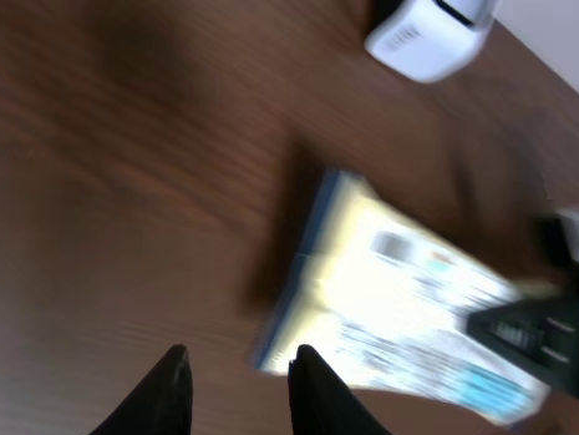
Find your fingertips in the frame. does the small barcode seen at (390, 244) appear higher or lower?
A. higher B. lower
A
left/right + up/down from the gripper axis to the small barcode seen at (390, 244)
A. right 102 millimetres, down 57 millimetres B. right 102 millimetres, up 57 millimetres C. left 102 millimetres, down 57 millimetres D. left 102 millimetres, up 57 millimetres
A
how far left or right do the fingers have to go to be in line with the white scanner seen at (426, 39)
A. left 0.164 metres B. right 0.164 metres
B
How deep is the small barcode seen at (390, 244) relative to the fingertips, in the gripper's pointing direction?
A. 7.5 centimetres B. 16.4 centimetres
B
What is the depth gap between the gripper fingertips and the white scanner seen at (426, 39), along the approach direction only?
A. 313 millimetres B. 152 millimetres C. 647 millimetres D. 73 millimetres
A
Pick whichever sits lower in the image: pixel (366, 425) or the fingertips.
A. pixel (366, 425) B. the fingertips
A
